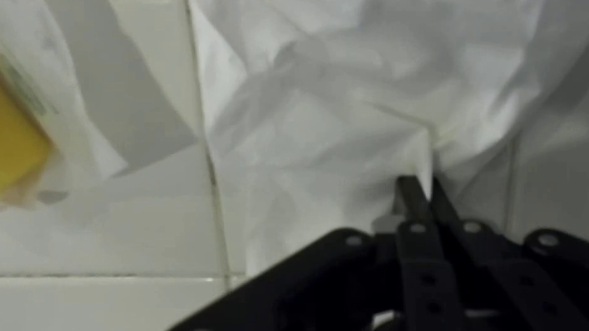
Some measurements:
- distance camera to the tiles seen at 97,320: 214 mm
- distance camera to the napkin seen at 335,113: 158 mm
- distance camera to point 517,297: 89 mm
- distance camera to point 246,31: 154 mm
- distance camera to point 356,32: 148 mm
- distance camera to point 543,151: 158 mm
